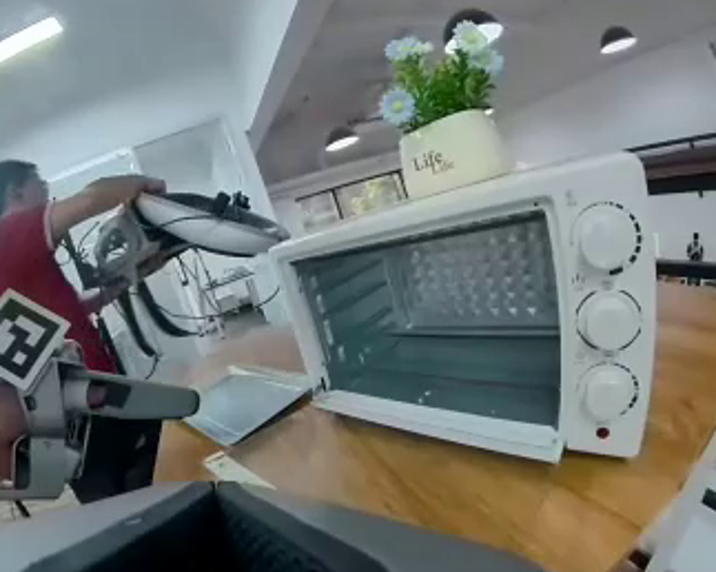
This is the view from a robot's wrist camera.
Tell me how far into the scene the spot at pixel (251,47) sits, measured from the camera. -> 218.7 cm
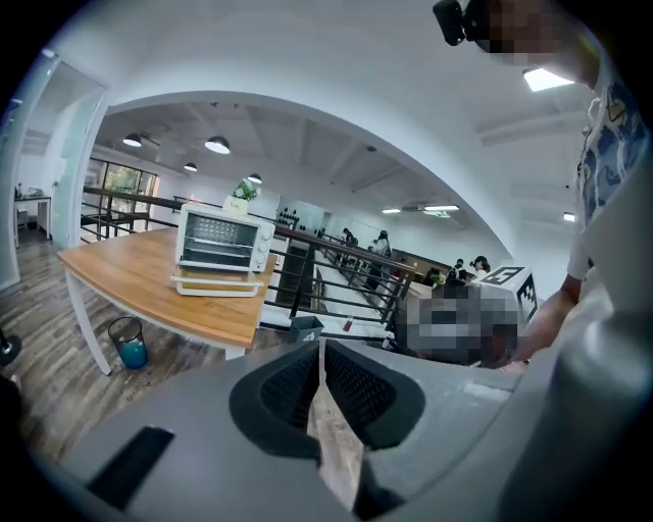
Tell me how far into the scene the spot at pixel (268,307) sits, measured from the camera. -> 169.0 cm
